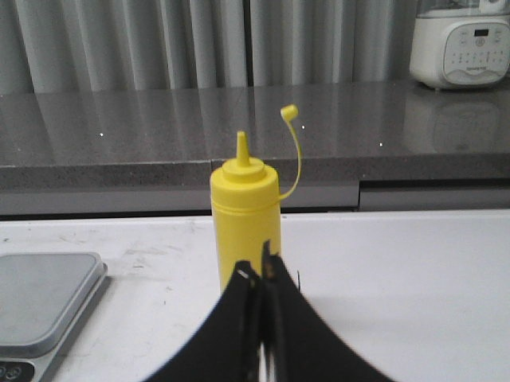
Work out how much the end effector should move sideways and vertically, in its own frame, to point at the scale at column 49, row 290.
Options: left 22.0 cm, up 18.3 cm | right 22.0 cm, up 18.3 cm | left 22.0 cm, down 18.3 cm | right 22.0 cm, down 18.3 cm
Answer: left 22.0 cm, down 18.3 cm
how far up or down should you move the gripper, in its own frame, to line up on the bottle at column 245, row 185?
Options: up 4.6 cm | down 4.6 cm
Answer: down 4.6 cm
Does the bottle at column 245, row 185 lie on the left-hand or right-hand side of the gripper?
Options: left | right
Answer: left
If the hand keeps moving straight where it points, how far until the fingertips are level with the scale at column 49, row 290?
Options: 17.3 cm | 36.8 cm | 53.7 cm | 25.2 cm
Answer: 25.2 cm
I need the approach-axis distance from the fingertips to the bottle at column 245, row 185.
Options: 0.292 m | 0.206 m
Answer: 0.206 m
